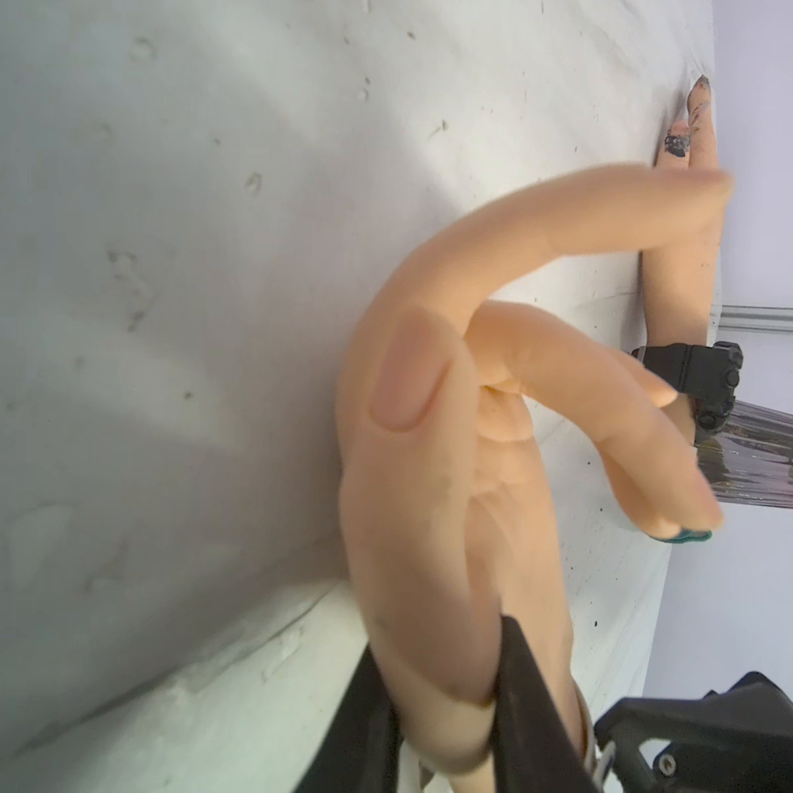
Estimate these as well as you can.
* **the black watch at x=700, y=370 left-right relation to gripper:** right
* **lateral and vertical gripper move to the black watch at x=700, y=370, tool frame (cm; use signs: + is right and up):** 14.9, -2.1
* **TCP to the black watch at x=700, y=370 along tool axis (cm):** 17.8
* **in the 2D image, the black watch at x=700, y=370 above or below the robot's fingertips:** above
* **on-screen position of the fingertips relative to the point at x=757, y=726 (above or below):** above
